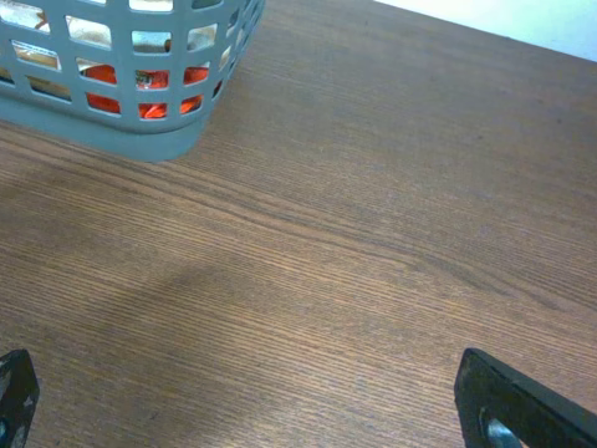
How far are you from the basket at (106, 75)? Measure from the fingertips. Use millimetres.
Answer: 193 mm
